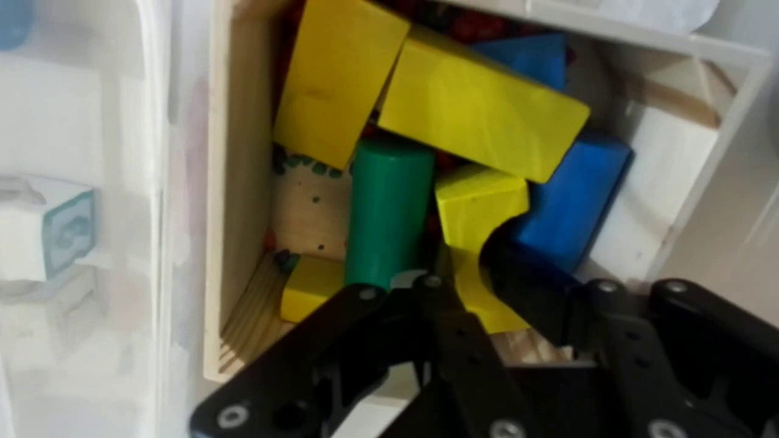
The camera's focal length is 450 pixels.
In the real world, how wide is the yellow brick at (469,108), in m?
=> About 0.030 m.
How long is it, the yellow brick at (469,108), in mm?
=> My estimate is 61 mm.
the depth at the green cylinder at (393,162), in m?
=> Approximately 0.146 m.
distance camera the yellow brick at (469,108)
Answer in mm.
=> Roughly 140 mm from the viewpoint.
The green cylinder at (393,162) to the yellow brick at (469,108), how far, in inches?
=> ~1.2 in
